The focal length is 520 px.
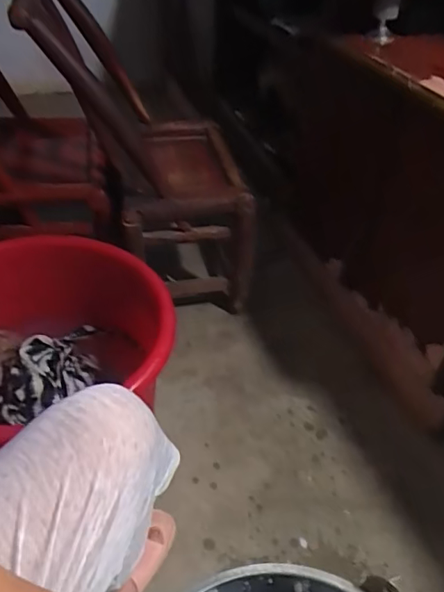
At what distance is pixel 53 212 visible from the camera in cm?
96.7

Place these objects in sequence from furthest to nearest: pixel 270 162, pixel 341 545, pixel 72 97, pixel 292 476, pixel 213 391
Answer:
pixel 72 97 > pixel 270 162 > pixel 213 391 > pixel 292 476 > pixel 341 545

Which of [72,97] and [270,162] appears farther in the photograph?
[72,97]

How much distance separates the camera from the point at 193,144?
118.4 cm

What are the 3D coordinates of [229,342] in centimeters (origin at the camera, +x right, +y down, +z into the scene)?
(1.7, 10.3, 114.6)

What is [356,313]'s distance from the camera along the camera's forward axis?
1024 millimetres

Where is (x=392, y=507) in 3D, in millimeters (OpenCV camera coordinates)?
(286, 356, 870)

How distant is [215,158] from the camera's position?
46.22 inches

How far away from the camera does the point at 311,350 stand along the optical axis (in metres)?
1.111

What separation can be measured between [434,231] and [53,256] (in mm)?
626

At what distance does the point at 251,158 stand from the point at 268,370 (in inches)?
20.76

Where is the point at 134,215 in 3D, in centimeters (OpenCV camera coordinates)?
(-16.0, -14.7, 94.6)

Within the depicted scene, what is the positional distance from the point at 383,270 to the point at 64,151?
0.675 meters

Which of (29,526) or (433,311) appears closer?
(29,526)

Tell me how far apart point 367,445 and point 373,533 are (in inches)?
7.43

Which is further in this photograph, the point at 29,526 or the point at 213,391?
the point at 213,391

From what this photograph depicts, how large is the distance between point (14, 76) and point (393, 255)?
5.256ft

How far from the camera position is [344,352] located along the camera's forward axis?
1094mm

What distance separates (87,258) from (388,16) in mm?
656

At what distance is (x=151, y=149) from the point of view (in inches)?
46.00

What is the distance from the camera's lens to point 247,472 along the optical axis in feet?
2.911

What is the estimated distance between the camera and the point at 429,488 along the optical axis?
35.50 inches

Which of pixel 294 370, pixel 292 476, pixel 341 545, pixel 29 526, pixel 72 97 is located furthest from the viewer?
pixel 72 97
